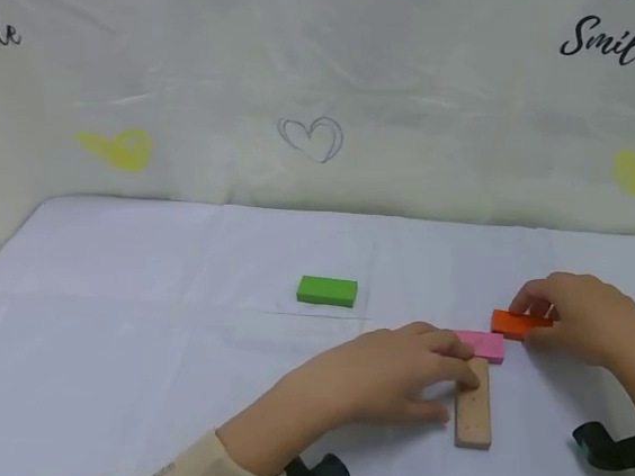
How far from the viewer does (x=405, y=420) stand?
1.271ft

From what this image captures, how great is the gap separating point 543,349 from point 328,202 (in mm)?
344

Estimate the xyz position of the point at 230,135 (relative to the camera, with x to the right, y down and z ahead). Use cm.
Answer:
(-10.2, -13.7, 65.1)

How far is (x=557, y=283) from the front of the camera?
0.462 metres

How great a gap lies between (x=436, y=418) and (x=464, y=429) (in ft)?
0.170

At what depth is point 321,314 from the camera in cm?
56.1

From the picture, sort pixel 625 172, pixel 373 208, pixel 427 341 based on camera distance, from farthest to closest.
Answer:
pixel 373 208 > pixel 625 172 > pixel 427 341

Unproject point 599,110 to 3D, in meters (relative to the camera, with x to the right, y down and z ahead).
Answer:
(0.278, -0.140, 0.489)

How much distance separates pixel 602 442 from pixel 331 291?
0.295 metres

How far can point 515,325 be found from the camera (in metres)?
0.510

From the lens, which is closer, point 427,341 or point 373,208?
point 427,341

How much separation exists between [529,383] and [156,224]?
1.547 ft

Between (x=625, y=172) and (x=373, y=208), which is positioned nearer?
(x=625, y=172)

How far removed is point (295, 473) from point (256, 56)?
0.436 meters

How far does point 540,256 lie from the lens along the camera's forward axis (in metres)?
0.589

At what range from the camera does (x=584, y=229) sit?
60.9 cm

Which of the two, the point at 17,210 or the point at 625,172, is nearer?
the point at 625,172

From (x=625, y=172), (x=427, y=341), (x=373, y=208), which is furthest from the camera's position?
(x=373, y=208)

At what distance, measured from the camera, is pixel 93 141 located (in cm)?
63.4

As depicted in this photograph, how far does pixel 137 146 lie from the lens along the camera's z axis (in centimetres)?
64.0

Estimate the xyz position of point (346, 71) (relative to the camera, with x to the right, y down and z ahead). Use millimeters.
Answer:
(31, -192, 547)

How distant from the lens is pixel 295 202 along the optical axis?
0.718m

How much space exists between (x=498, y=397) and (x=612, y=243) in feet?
0.898
